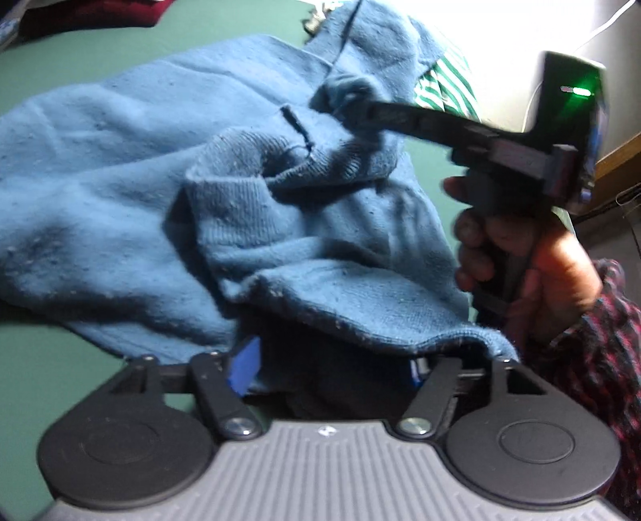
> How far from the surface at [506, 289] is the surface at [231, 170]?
175 millimetres
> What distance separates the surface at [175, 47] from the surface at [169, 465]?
374 millimetres
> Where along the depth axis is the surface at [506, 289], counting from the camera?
149 millimetres
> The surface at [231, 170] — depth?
165 millimetres
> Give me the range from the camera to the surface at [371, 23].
281 millimetres
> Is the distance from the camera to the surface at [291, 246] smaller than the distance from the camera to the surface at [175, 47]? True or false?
true
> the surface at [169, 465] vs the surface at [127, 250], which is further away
the surface at [127, 250]
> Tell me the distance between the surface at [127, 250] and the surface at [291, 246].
101 millimetres
